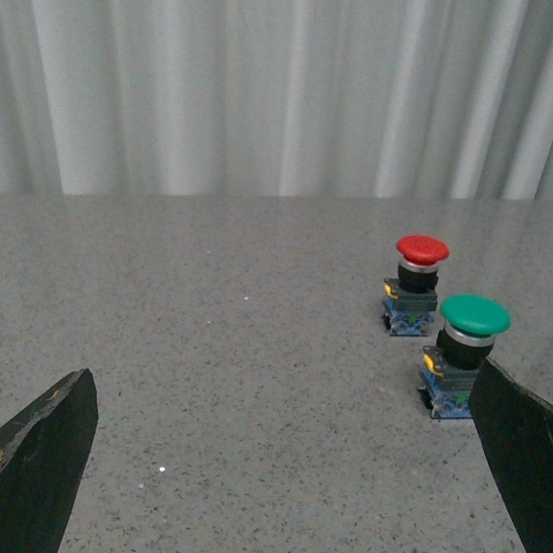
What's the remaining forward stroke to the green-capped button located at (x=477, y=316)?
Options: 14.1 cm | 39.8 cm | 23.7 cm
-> 14.1 cm
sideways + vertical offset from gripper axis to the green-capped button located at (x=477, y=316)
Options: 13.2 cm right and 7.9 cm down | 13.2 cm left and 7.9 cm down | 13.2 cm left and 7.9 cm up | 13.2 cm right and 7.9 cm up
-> 13.2 cm right and 7.9 cm down
